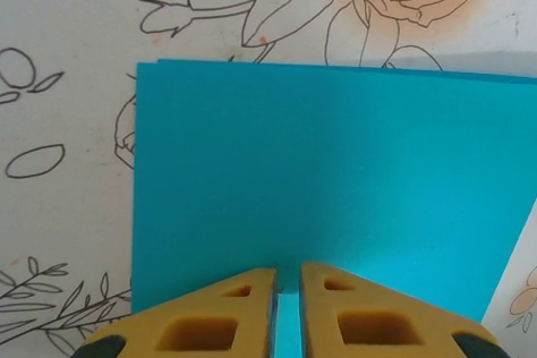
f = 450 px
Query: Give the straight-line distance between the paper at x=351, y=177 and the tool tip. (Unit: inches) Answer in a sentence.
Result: The paper at x=351, y=177 lies roughly 1.1 inches from the fingertips.
